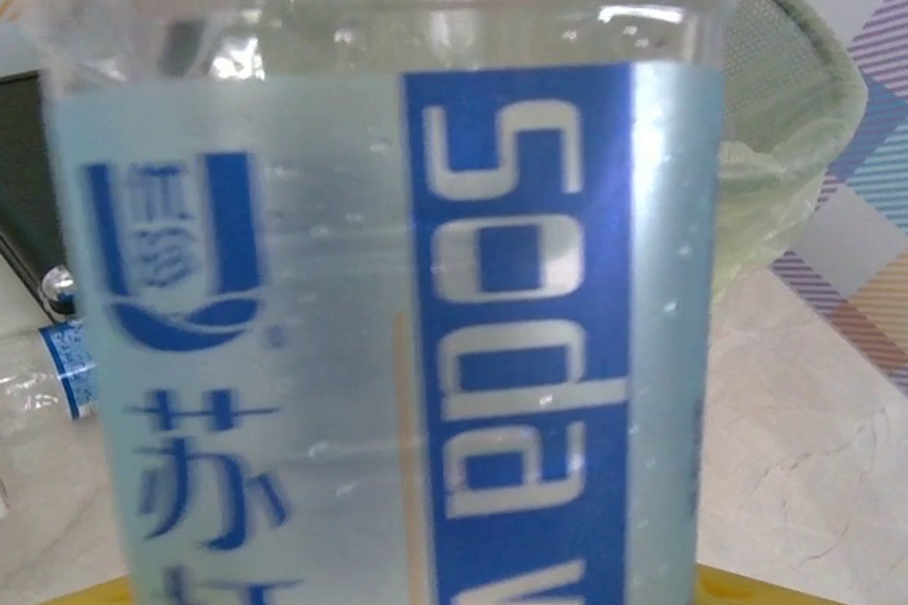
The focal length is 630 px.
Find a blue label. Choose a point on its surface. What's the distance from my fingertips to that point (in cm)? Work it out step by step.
Where the fingertips would meet: pixel (426, 593), depth ≈ 9.3 cm
Blue label: pixel (520, 152), depth ≈ 4.8 cm
Ahead = object depth − fingertip depth = 4.8 − 9.3 = -4.5 cm
Right of the fingertips ≈ 0.7 cm
Down from the fingertips ≈ -5.1 cm
Total distance = √(ahead² + right² + down²) = √((-4.5)² + 0.7² + (-5.1)²) = 6.8 cm
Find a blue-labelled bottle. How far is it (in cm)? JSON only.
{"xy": [388, 208], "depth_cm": 4.8}
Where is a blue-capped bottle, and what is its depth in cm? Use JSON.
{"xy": [28, 380], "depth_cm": 34.4}
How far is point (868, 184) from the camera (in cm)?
62.8
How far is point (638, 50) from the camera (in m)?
0.05
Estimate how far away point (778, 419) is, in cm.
53.1
